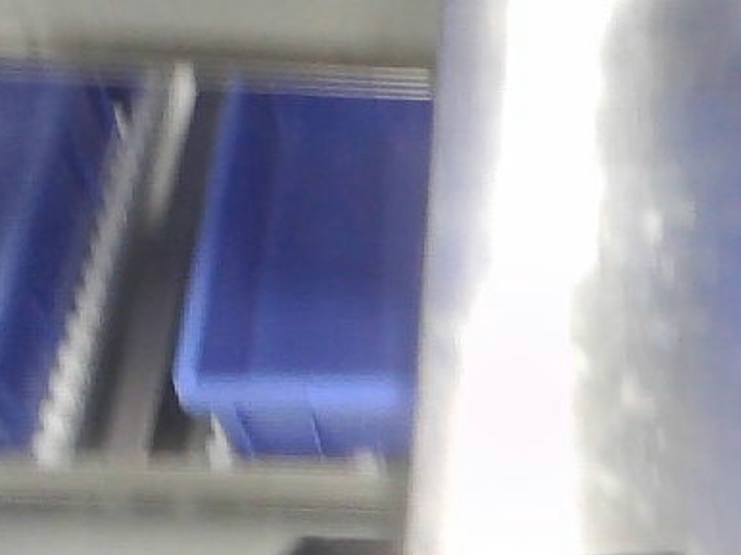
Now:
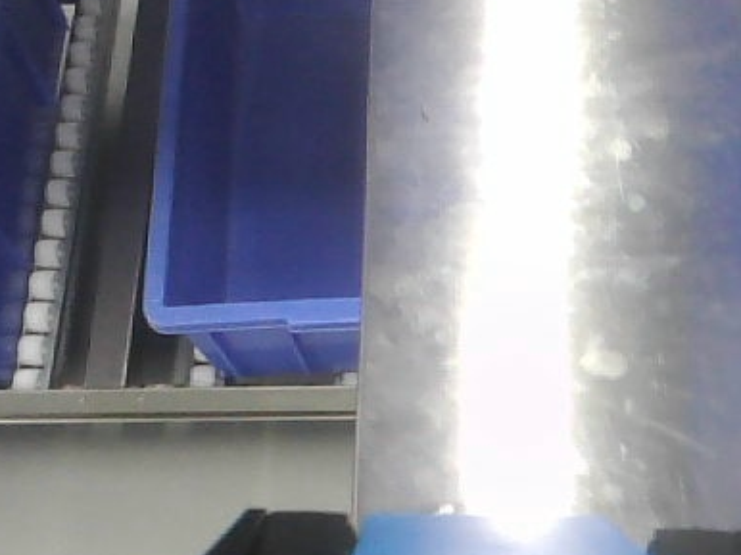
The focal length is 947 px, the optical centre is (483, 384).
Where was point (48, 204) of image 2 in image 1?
[86, 290]
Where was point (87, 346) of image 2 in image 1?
[108, 424]
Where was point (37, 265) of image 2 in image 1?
[69, 343]
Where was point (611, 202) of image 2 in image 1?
[645, 269]
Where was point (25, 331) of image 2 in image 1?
[52, 404]
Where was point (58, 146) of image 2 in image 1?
[101, 239]
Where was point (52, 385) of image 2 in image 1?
[73, 455]
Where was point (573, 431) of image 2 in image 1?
[607, 458]
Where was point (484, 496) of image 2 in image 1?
[525, 509]
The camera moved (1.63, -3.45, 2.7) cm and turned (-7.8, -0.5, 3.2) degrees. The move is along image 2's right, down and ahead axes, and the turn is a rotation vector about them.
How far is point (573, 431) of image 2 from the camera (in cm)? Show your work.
Match in image 1: (607, 458)
Lens distortion: small
Without the rotation = (607, 458) rotated by (7.8, 0.5, -3.2) degrees = (616, 322)
Disparity in y = 322 − 431 = -109 px
Pixels from centre = 322 − 384 = -62 px
Depth = (focal length × move down − pixels from centre × move ahead) ÷ disparity = (947 × (-3.45) − (-62) × 2.7) ÷ (-109) = (-3267.15 − (-167.4)) ÷ (-109) = -3099.75 ÷ (-109) = 28.4 cm
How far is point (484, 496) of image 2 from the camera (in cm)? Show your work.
Match in image 1: (525, 509)
Lens distortion: small
Without the rotation = (525, 509) rotated by (7.8, 0.5, -3.2) degrees = (536, 377)
Disparity in y = 377 − 496 = -119 px
Pixels from centre = 377 − 384 = -7 px
Depth = (focal length × move down − pixels from centre × move ahead) ÷ disparity = (947 × (-3.45) − (-7) × 2.7) ÷ (-119) = (-3267.15 − (-18.9)) ÷ (-119) = -3248.25 ÷ (-119) = 27.3 cm
